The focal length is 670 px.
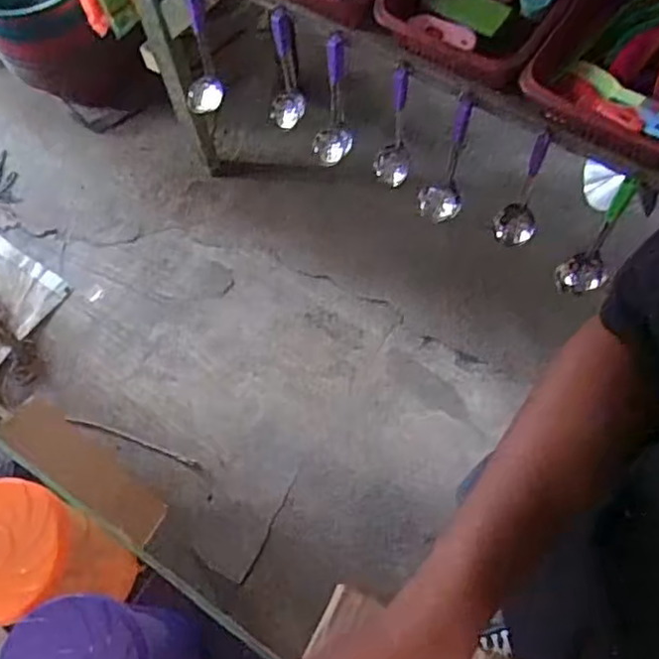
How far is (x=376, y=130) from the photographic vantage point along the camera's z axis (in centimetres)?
162.8

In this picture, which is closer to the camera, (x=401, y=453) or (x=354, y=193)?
(x=401, y=453)

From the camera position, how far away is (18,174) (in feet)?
6.056

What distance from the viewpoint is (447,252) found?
5.053ft

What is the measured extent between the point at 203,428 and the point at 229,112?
85.3cm

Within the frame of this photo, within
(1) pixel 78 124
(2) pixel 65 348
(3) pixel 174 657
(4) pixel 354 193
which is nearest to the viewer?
(3) pixel 174 657

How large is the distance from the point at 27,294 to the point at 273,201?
2.154 ft

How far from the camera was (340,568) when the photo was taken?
4.546ft

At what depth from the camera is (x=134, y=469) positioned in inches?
58.12

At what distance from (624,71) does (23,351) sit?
4.479 ft

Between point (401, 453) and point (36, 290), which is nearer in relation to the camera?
point (401, 453)

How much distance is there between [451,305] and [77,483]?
911 mm

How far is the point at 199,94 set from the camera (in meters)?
1.330

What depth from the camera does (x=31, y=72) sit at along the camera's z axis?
183.8cm

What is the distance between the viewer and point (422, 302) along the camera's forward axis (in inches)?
60.01

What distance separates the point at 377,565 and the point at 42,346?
904 mm

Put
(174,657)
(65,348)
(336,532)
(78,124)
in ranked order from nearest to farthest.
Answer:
(174,657), (336,532), (65,348), (78,124)

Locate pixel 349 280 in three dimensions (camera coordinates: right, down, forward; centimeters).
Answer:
(4.9, -11.9, 161.9)

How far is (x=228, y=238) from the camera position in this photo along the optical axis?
170.0cm

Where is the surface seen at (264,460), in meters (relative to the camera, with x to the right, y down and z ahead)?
(-0.141, 0.283, 1.451)

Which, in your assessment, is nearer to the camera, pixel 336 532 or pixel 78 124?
pixel 336 532

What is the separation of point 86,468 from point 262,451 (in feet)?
1.257

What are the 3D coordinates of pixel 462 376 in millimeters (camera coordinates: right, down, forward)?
(297, 105, 1484)
